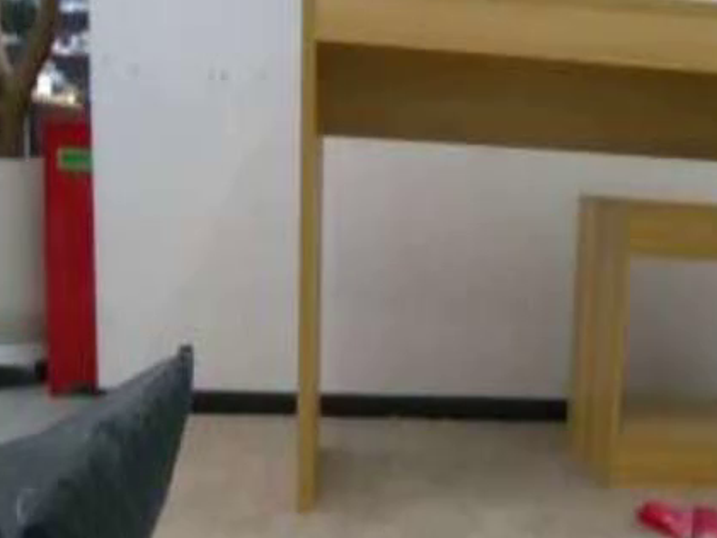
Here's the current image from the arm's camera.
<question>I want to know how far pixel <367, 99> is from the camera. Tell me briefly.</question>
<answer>Close to 1.88 meters.</answer>
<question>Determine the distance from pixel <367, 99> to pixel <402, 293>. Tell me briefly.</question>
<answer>Straight line: 0.48 meters.</answer>
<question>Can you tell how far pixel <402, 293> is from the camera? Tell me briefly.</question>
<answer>I'd say 2.22 meters.</answer>
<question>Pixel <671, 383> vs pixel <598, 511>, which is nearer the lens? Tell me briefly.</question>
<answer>Pixel <598, 511> is nearer the lens.</answer>
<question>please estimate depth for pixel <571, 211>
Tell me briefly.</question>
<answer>That's 2.21 meters.</answer>
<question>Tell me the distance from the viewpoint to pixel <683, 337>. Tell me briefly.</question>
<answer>Its depth is about 2.21 meters.</answer>
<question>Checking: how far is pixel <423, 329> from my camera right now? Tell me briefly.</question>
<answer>Looks like 2.22 meters.</answer>
